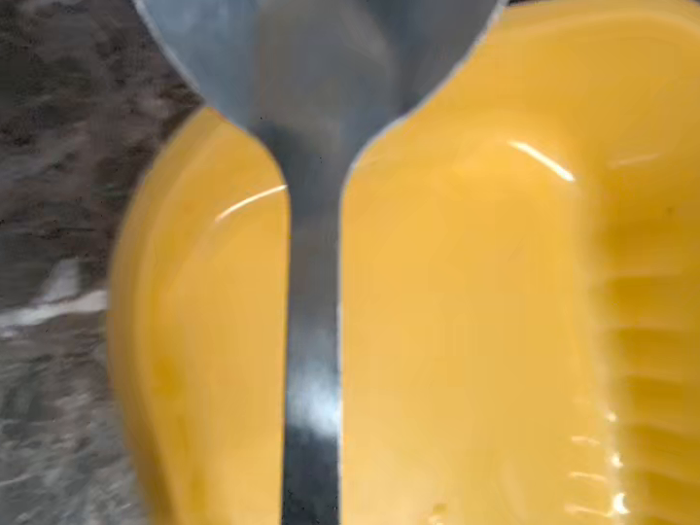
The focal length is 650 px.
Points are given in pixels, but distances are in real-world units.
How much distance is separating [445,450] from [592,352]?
58 millimetres

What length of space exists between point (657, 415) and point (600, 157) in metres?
0.078

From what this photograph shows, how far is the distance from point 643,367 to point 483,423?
53 millimetres

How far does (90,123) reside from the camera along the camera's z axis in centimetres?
17.9

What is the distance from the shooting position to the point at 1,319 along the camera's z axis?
0.558ft

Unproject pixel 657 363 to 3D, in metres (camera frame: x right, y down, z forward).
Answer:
(0.095, 0.031, 0.210)

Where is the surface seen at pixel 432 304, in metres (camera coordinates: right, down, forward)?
(0.024, 0.013, 0.204)

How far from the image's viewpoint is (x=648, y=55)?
166mm

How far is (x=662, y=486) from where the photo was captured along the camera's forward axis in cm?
21.5

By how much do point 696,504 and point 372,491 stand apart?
0.332 ft

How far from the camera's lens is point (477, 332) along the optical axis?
0.209 m

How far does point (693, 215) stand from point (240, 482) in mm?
145

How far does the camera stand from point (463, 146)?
208mm

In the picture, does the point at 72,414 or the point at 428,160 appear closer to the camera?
the point at 72,414

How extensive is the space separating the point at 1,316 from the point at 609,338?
185mm

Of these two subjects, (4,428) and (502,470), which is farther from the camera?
(502,470)

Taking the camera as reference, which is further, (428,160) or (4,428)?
(428,160)

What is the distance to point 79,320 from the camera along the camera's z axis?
0.176 m

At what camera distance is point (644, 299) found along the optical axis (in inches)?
8.31

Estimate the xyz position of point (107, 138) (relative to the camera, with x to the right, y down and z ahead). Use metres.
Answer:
(-0.067, -0.031, 0.180)

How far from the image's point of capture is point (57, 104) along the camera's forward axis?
6.96 inches
